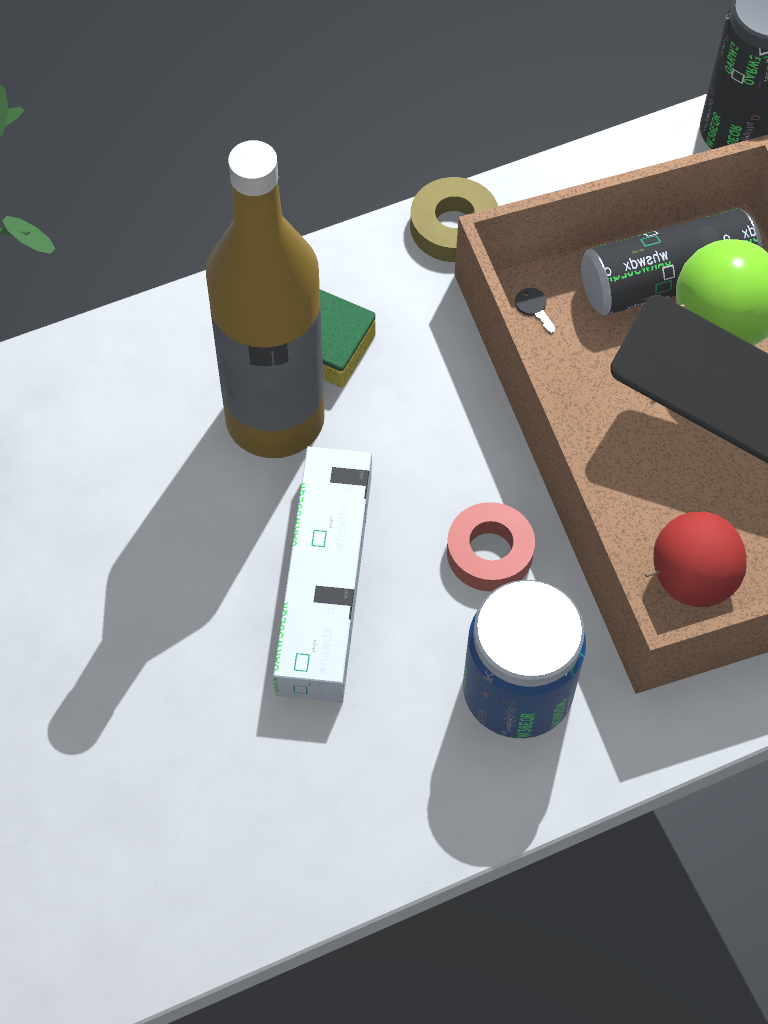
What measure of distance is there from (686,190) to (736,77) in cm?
9.5

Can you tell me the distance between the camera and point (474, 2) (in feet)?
8.287

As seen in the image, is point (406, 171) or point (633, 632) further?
point (406, 171)

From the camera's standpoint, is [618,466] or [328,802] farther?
[618,466]

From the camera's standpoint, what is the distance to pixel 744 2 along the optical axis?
1.378 metres

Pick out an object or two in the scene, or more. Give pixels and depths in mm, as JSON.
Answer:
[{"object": "jar", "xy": [523, 658], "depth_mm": 1161}]

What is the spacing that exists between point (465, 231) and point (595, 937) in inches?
34.12

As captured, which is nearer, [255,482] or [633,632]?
[633,632]

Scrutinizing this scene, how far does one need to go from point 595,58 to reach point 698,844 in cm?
112.3

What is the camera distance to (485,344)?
139.8cm

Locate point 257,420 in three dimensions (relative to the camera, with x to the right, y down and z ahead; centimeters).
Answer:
(-9.2, -6.7, 130.5)

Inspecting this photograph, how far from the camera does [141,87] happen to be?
2447 mm

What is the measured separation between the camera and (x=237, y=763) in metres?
1.235

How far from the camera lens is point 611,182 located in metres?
1.384

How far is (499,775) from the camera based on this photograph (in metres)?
1.232

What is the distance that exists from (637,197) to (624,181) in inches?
1.09

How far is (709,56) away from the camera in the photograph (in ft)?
8.142

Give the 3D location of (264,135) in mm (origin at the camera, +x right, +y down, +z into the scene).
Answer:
(-161, -506, 2409)
